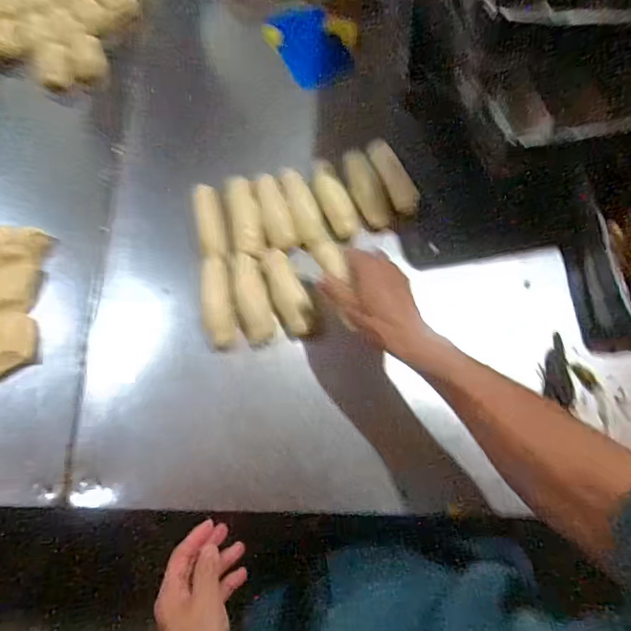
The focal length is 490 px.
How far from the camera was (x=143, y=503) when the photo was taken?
1.758ft

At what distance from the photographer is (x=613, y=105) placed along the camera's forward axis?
54.1cm

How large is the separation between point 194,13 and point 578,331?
2.254 feet

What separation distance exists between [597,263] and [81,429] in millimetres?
635

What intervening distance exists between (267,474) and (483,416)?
0.25 metres

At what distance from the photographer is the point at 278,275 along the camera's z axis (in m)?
0.58

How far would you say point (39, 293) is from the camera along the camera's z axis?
59.1cm

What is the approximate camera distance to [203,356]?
0.58m

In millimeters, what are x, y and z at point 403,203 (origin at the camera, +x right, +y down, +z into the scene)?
(111, -143, 618)

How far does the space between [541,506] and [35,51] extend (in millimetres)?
841

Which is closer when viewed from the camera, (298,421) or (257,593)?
(257,593)

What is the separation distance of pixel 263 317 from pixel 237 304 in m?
0.04

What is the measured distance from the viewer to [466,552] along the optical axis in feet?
1.48

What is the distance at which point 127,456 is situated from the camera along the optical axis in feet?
1.81

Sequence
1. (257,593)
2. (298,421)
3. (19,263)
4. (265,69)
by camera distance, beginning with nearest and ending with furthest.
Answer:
1. (257,593)
2. (298,421)
3. (19,263)
4. (265,69)

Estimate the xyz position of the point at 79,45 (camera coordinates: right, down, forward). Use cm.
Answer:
(-33.9, -38.8, 69.9)

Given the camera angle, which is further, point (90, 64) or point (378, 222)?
point (90, 64)

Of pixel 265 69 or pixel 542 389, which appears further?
pixel 265 69

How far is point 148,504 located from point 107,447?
8.0 centimetres

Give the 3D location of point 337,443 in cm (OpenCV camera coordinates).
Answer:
(2.4, 14.3, 54.0)

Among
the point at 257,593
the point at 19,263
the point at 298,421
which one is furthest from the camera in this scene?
the point at 19,263

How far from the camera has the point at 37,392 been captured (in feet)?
1.86

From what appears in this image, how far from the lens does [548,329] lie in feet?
1.92
